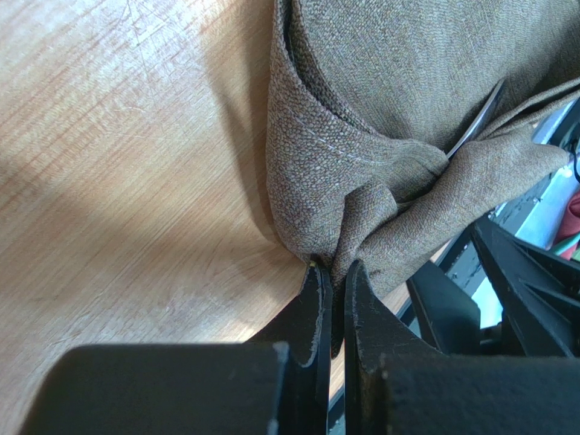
**Question:** I need to line up with the cloth at column 391, row 65. How far sideways, in centimeters? Tell me briefly.
**Answer:** Around 1.7 cm right.

**Question:** Find the depth of the cloth at column 391, row 65. Give it in centimeters. Tell me briefly.
**Answer:** Somewhere near 12.9 cm.

